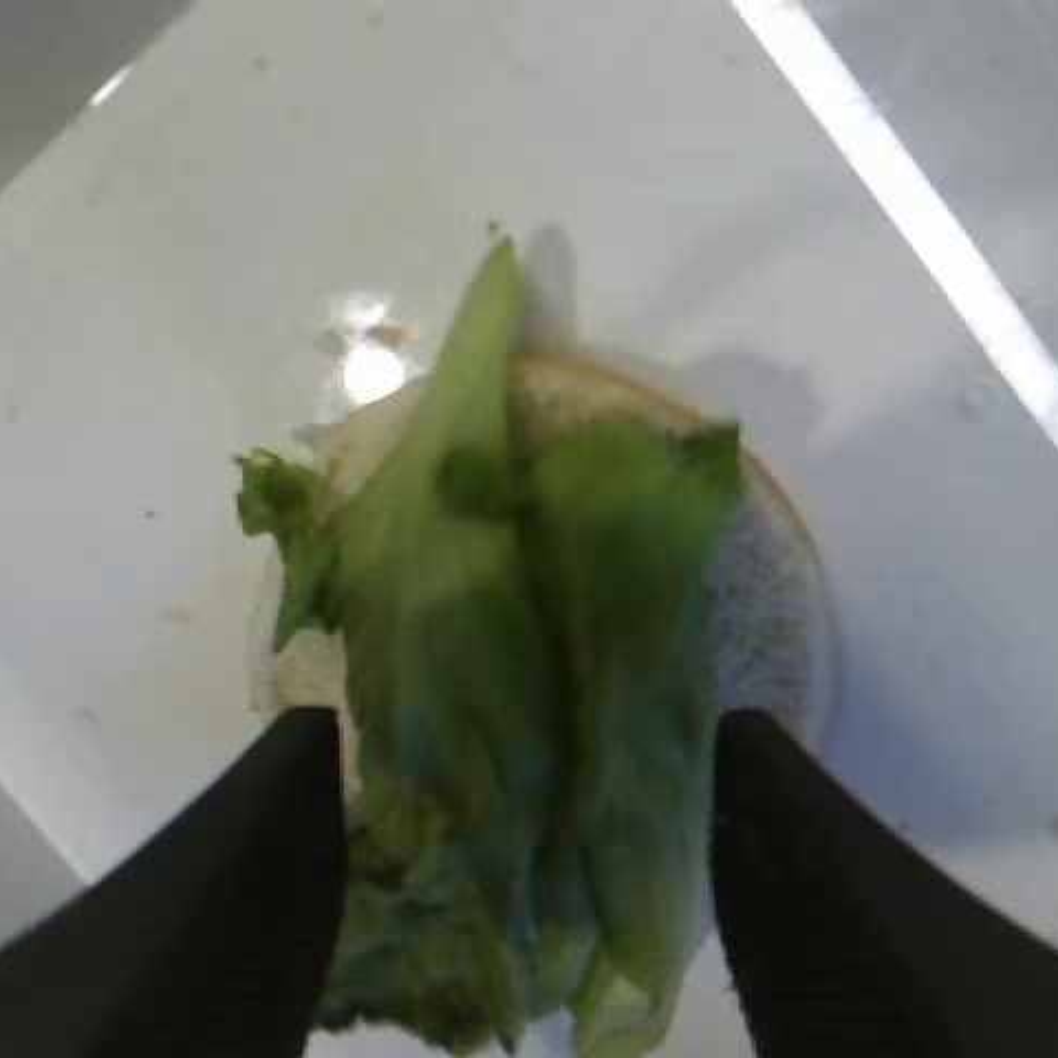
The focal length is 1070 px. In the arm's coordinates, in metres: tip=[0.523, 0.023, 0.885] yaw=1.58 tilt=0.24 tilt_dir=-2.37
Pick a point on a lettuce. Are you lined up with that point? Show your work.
Lettuce: at (525, 664)
Where the gripper would land: (542, 755)
Error right in the picture: about -0.002 m
Error up in the picture: about 0.010 m
Picture right, in the arm's axes = (cos(yaw), sin(yaw)) = (cos(1.58), sin(1.58)) = (-0.009, 1.000)
Picture up, in the arm's axes = (-sin(yaw), cos(yaw)) = (-1.000, -0.009)
Move = error right * picture right + error up * picture up = -0.002 * (-0.009, 1.000) + 0.010 * (-1.000, -0.009) = (-0.010, -0.002) m
Target = tip + move = (0.523, 0.023) + (-0.010, -0.002) = (0.513, 0.021) m
Length of the move = sqrt((-0.010)^2 + (-0.002)^2) = 0.010 m
Lined up (within 0.02 m)? 0.010 < 0.02, so yes
